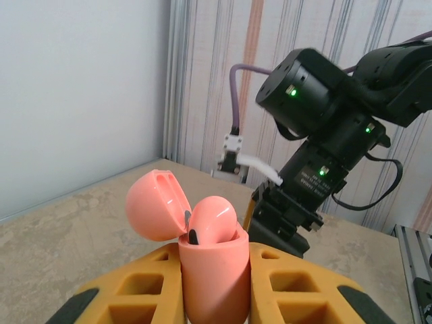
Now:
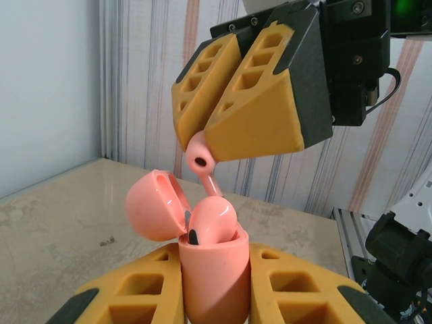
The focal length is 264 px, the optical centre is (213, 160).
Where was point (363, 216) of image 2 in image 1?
[430, 236]
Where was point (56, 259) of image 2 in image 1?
[124, 243]
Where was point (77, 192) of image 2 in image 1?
hidden
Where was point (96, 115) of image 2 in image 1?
[160, 119]
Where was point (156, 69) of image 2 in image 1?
[217, 78]
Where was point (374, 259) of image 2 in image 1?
out of view
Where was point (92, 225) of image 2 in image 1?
hidden
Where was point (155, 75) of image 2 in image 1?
[216, 83]
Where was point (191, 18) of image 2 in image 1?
[253, 29]
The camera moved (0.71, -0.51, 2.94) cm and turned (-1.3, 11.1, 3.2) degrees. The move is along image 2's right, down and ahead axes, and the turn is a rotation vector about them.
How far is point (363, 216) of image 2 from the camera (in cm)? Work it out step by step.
In image 1: (430, 236)
Lens distortion: small
Corrected for the turn = (430, 236) rotated by (1.3, -11.1, -3.2) degrees = (357, 211)
Shift in x = 357 − 363 = -6 px, too small to triangulate
Depth ≈ 70.1 cm
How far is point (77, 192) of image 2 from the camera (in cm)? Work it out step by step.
In image 1: hidden, so can't triangulate
Depth ≈ 63.0 cm
